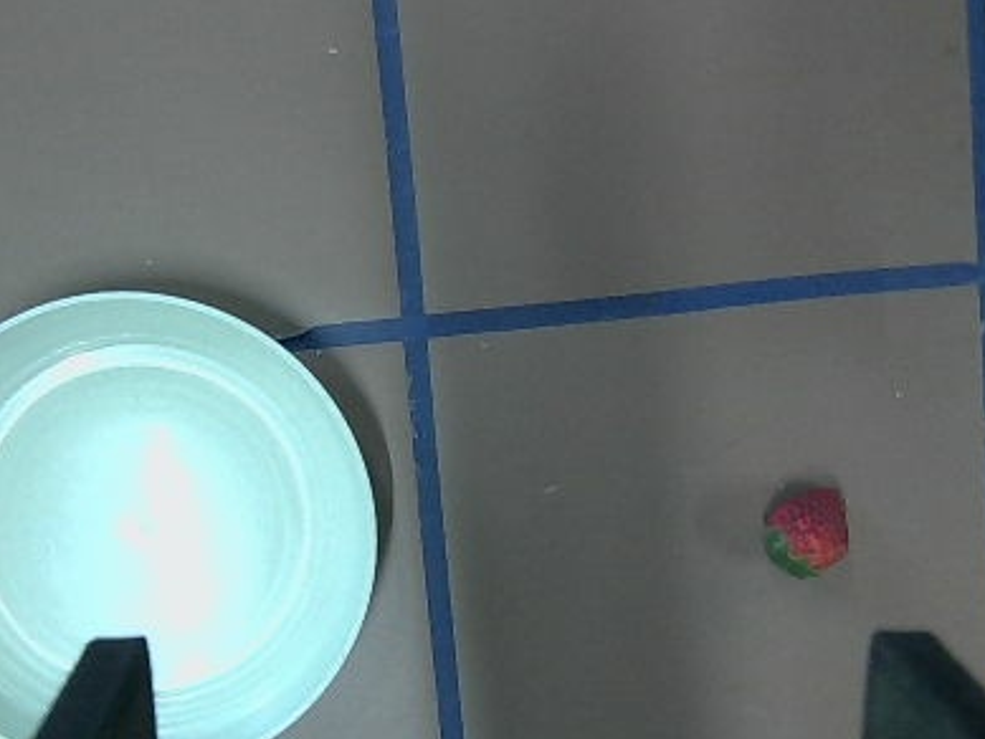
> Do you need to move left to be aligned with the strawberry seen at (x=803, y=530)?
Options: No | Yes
No
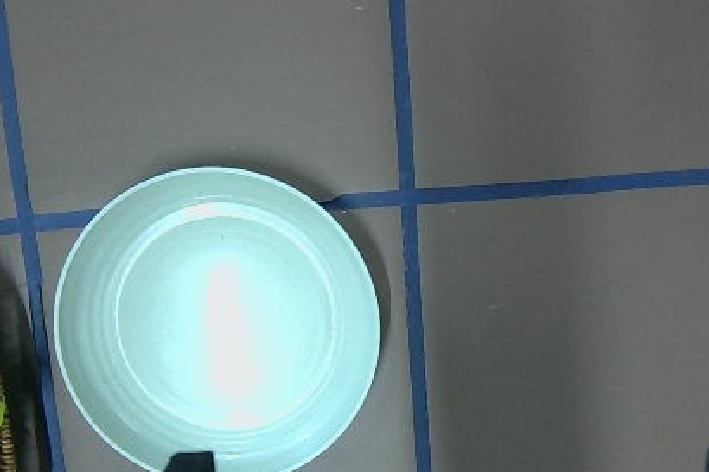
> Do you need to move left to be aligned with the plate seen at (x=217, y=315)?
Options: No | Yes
Yes
